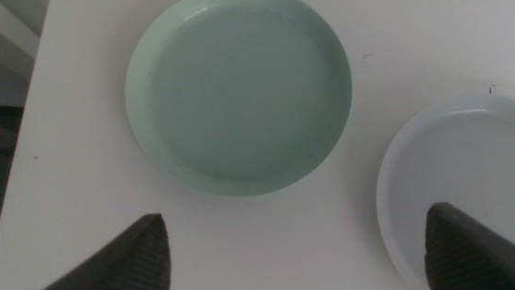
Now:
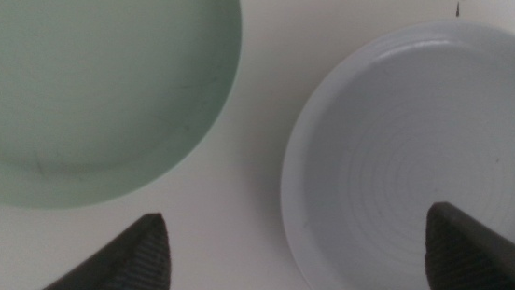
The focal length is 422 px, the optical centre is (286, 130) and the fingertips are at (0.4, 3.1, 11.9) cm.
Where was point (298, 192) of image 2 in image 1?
[386, 207]
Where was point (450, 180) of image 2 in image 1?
[495, 207]
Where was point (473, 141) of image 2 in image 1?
[509, 180]
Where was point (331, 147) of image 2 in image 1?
[408, 177]
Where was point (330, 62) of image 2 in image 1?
[404, 120]
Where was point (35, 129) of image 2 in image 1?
[217, 151]
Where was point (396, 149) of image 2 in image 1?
[454, 182]
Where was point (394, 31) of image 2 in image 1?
[447, 99]
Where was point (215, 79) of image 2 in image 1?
[330, 126]
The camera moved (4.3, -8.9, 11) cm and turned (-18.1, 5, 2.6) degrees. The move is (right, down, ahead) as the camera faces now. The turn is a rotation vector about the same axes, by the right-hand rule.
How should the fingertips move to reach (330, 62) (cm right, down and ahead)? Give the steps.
In image 1: (404, 120)
Lens distortion: small
Corrected for the turn = (404, 120) rotated by (18.1, -5, -2.6) degrees = (367, -22)
Disparity in y = -22 − 62 = -84 px
Pixels from centre = -22 − 130 = -152 px
Depth = (focal length × move down − pixels from centre × move ahead) / disparity = (422 × (-8.9) − (-152) × 11) / (-84) = (-3755.8 − (-1672)) / (-84) = -2083.8 / (-84) = 24.8 cm
Right of the camera = (x − centre x) × depth / focal length = (330 − 286) × 24.8 / 422 = 2.6 cm
Down from the camera = (y − centre y) × depth / focal length = (62 − 130) × 24.8 / 422 = -4.0 cm
Offset = (right, down, depth) − fingertips = (2.6, -4.0, 24.8) − (0.4, 3.1, 11.9) = (2.2, -7.1, 12.9) cm
If I closed now, would that point be between the fingertips? no
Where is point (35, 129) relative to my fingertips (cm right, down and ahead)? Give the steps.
In image 1: (217, 151)
Lens distortion: small
Corrected for the turn = (217, 151) rotated by (18.1, -5, -2.6) degrees = (173, 18)
Disparity in x = 173 − 35 = 138 px
Pixels from centre = 173 − 286 = -113 px
Depth = (focal length × move right − pixels from centre × move ahead) / disparity = (422 × 4.3 − (-113) × 11) / 138 = (1814.6 − (-1243)) / 138 = 3057.6 / 138 = 22.2 cm
Right of the camera = (x − centre x) × depth / focal length = (35 − 286) × 22.2 / 422 = -13.2 cm
Down from the camera = (y − centre y) × depth / focal length = (129 − 130) × 22.2 / 422 = -0.1 cm
Offset = (right, down, depth) − fingertips = (-13.2, -0.1, 22.2) − (0.4, 3.1, 11.9) = (-13.6, -3.2, 10.3) cm
If I closed now, would that point be between the fingertips? no
